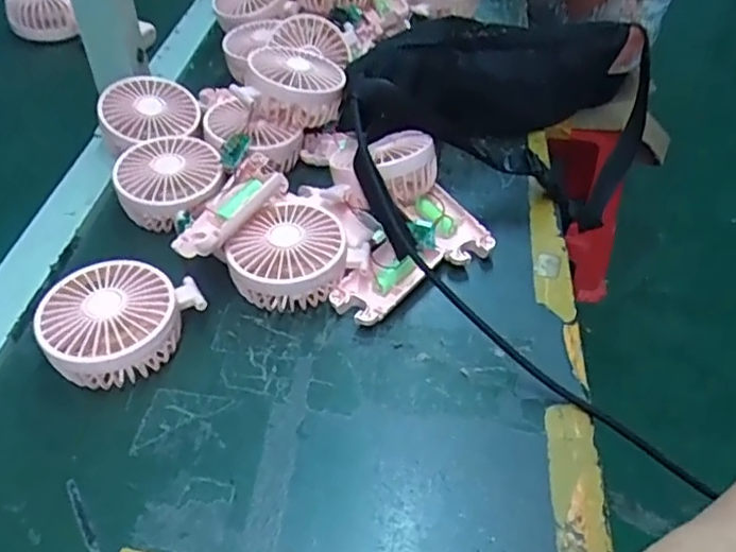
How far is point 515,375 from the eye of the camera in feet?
1.396

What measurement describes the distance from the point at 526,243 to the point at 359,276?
149 millimetres

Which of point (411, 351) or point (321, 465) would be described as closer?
point (321, 465)

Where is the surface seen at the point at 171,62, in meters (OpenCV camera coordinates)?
(-0.230, -0.251, 0.737)

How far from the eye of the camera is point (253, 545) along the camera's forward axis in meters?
0.346

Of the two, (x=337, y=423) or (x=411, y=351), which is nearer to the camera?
(x=337, y=423)

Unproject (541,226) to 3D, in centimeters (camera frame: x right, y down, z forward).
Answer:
(14.5, -4.1, 52.8)

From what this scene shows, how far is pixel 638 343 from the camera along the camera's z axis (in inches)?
65.88

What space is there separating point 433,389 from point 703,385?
153.2cm

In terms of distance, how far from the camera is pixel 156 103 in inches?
22.78

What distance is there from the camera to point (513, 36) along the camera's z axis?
0.596 metres

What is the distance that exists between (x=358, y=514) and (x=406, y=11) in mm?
543

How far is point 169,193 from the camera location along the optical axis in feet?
1.665

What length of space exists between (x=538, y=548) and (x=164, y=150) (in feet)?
1.366

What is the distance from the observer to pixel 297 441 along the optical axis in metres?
0.392

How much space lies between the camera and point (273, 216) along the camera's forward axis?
1.570 feet

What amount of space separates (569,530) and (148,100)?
1.617 feet

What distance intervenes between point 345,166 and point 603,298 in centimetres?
123.7

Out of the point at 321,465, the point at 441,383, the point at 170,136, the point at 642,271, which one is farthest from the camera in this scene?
the point at 642,271

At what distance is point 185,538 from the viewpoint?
34.9cm

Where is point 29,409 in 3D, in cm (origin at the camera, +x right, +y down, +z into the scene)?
(-22.0, 8.6, 40.8)

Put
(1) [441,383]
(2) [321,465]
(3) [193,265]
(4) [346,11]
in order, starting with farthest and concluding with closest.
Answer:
(4) [346,11]
(3) [193,265]
(1) [441,383]
(2) [321,465]
